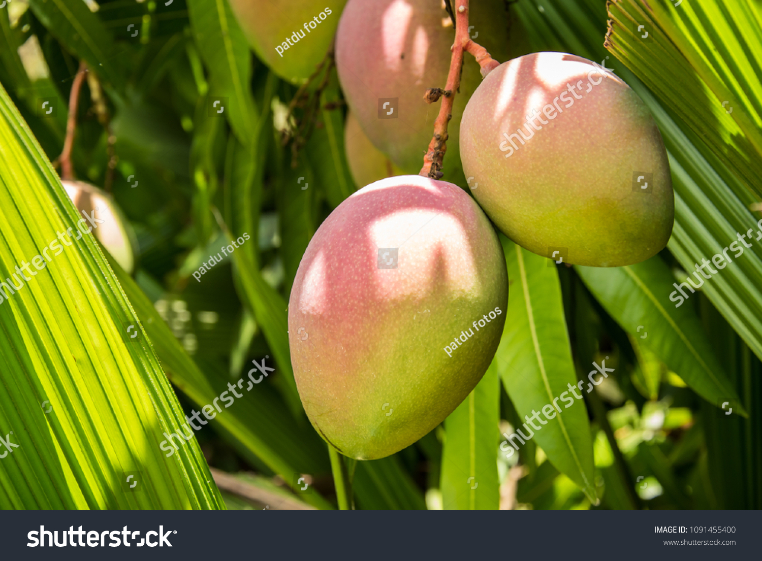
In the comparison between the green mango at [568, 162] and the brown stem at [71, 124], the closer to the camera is the green mango.
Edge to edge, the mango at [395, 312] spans 81 mm.
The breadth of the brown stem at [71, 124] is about 7 mm.
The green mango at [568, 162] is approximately 96 mm in width.
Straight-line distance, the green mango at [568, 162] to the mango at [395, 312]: 88 mm.
